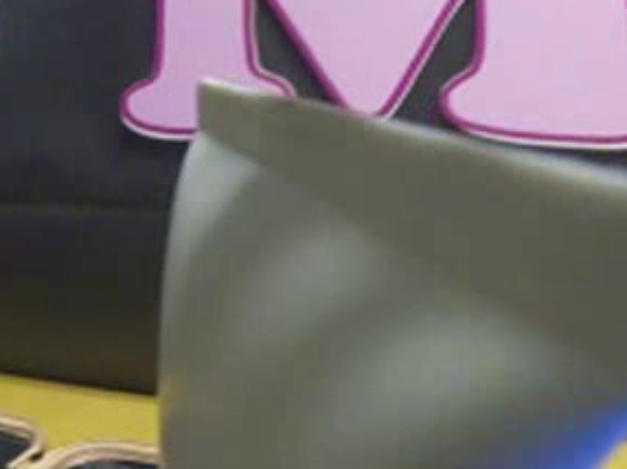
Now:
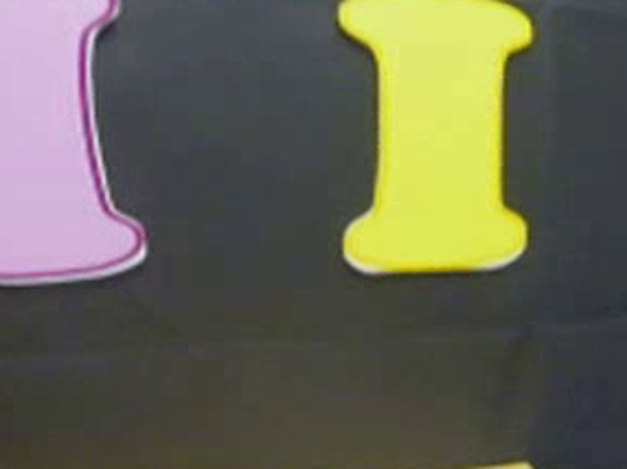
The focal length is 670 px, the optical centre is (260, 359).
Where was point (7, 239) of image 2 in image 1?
[512, 89]
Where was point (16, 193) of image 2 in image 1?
[535, 39]
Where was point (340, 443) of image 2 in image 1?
out of view
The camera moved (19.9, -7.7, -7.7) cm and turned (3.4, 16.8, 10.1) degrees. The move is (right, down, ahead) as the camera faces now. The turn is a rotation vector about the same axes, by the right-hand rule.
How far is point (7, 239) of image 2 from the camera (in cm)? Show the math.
Match in image 1: (512, 89)
Lens distortion: too large to triangulate
Depth ≈ 48.2 cm
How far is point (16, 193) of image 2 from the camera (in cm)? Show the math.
Match in image 1: (535, 39)
Lens distortion: too large to triangulate
Depth ≈ 46.4 cm
